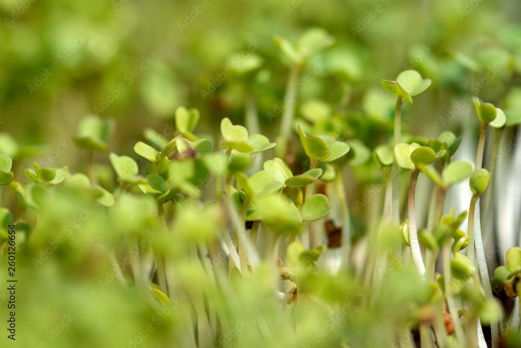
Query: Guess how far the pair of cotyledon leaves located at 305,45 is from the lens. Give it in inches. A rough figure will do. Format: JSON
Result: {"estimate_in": 6}
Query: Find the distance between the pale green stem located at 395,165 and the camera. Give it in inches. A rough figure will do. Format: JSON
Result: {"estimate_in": 5}
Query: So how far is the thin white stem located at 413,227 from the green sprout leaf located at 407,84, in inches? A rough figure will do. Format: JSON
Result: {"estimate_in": 1}
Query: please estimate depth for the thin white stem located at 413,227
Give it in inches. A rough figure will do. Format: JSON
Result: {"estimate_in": 4}
